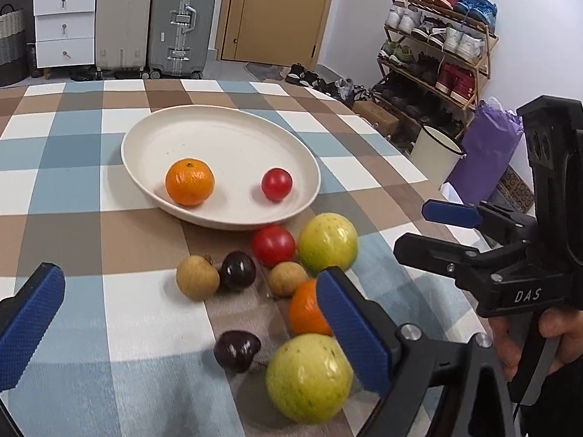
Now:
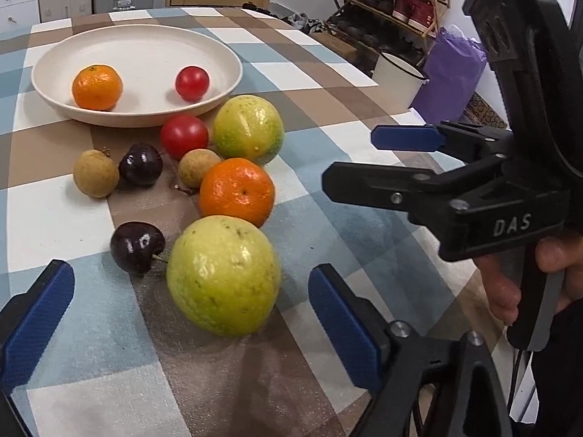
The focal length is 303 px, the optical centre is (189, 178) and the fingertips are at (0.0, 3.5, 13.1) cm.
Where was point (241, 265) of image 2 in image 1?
[333, 378]
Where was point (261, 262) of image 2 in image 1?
[346, 375]
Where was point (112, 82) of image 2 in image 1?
[208, 181]
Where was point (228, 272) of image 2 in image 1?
[324, 383]
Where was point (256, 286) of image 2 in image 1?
[340, 392]
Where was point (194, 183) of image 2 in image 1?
[283, 293]
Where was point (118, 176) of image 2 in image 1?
[218, 284]
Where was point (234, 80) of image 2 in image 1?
[314, 187]
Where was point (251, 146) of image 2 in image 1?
[334, 265]
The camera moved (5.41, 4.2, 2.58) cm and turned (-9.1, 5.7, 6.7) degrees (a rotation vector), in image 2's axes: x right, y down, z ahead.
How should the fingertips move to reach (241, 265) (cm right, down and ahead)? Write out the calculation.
Same point in image 1: (333, 378)
Lens distortion: too large to triangulate
Depth ≈ 12.2 cm
Right of the camera = (x - centre x) × depth / focal length = (241 - 189) × 12.2 / 303 = 2.1 cm
Down from the camera = (y - centre y) × depth / focal length = (265 - 178) × 12.2 / 303 = 3.5 cm
Offset = (right, down, depth) - fingertips = (2.1, 3.5, 12.2) - (0.0, 3.5, 13.1) = (2.1, 0.0, -0.9) cm
Between the fingers? maybe
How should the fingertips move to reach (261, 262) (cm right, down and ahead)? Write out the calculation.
Same point in image 1: (346, 375)
Lens distortion: too large to triangulate
Depth ≈ 12.6 cm
Right of the camera ≈ 3.1 cm
Down from the camera ≈ 3.6 cm
Offset = (right, down, depth) - fingertips = (3.1, 3.6, 12.6) - (0.0, 3.5, 13.1) = (3.1, 0.1, -0.5) cm
Between the fingers? maybe
